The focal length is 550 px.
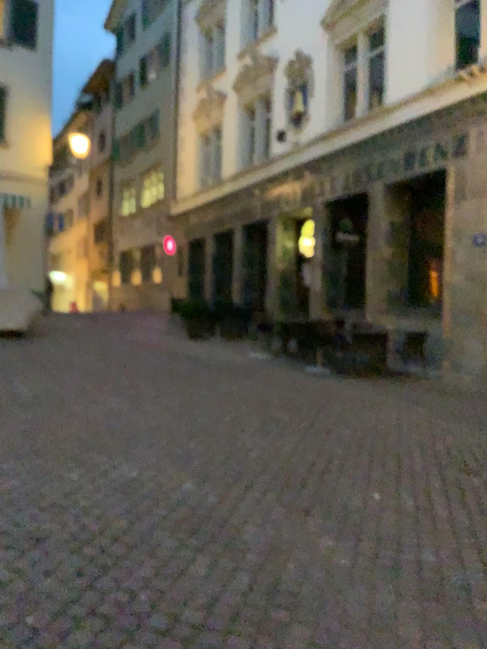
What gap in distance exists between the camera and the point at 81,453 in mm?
3896

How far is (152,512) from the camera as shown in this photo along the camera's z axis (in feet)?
10.2

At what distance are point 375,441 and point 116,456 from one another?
2.33 meters

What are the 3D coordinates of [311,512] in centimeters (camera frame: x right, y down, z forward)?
(42, 117, 331)

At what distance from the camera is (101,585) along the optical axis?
2.35 m

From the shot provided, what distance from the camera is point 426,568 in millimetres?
2740

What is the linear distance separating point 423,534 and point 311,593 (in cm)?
99

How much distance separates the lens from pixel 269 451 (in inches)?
173

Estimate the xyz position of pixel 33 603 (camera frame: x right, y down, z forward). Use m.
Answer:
(-0.83, 1.14, 2.18)

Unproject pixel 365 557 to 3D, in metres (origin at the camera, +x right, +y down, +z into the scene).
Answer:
(0.62, 1.22, 2.79)

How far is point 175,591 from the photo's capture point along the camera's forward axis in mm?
2363

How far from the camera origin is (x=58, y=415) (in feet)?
15.6

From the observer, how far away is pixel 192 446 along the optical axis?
170 inches

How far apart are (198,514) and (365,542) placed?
937 mm

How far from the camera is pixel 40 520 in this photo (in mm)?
2875
